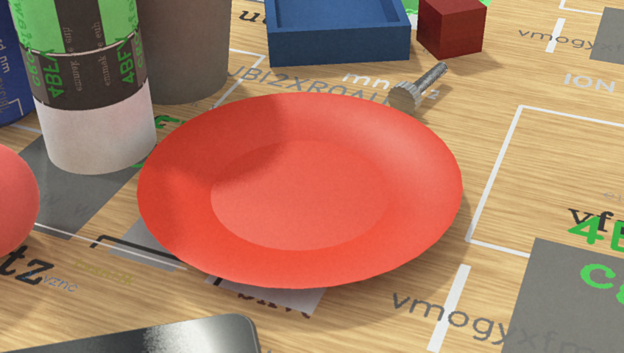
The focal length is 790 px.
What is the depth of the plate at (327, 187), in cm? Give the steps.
True size ~ 15.7 cm
Endpoints: (137, 202), (460, 177)
Size in the image = sqrt((460 - 137)**2 + (202 - 177)**2) = 324 px
Depth = focal length * true size / size in the image = 790 * 15.7 / 324 = 38.3 cm
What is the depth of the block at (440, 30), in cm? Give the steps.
True size ~ 4.5 cm
Endpoints: (416, 30), (483, 30)
Size in the image = 483 - 416 = 67 px
Depth = focal length * true size / size in the image = 790 * 4.5 / 67 = 53.1 cm
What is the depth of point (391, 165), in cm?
41.3
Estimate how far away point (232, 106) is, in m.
0.447
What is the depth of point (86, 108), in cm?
39.6
